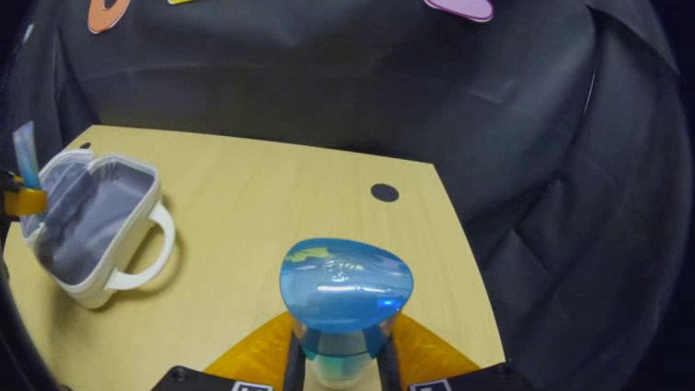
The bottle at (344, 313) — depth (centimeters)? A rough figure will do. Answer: roughly 8 centimeters
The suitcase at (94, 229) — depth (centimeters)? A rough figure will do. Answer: roughly 35 centimeters
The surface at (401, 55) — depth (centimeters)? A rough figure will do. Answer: roughly 55 centimeters
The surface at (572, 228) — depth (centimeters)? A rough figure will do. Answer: roughly 75 centimeters
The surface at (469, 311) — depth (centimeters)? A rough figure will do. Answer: roughly 39 centimeters
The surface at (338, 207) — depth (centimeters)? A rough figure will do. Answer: roughly 53 centimeters
